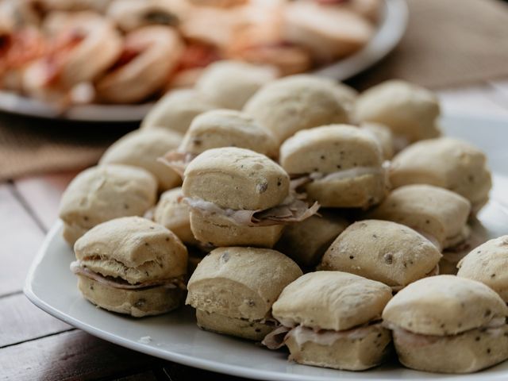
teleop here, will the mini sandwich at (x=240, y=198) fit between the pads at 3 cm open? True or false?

false

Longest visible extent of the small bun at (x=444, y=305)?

4.9 cm

